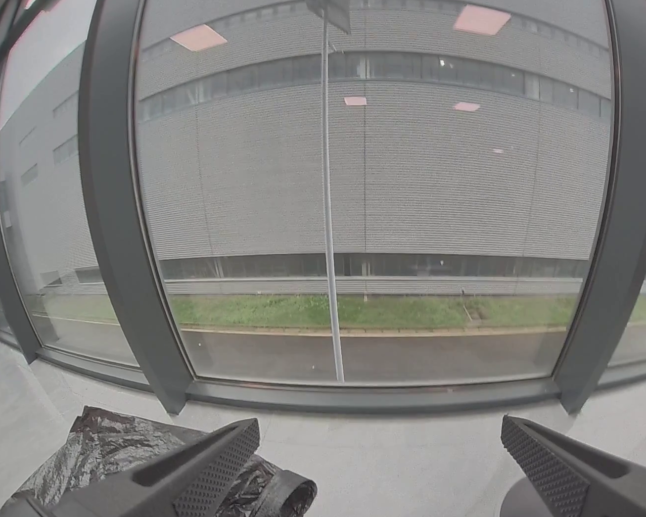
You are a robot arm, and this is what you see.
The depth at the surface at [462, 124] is 51cm.
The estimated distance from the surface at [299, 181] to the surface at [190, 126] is 32cm.
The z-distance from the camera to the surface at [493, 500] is 37cm.
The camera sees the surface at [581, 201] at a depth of 50cm.
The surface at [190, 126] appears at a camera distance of 59cm.
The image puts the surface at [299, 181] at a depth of 60cm.
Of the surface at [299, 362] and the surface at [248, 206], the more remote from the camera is the surface at [299, 362].
